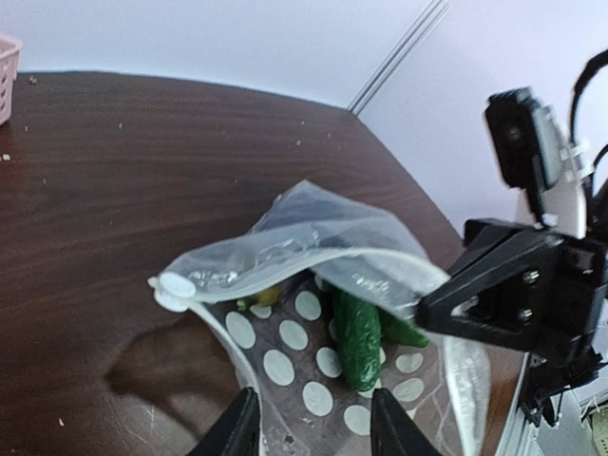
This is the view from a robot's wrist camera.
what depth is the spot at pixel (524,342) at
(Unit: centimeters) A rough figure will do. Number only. 14
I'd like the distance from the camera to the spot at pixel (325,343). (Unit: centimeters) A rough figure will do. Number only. 28
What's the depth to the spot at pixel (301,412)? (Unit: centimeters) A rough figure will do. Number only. 22
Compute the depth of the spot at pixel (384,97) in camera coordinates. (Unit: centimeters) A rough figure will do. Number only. 79
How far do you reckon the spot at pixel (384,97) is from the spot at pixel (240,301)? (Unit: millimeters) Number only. 735
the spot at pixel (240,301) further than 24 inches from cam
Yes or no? No
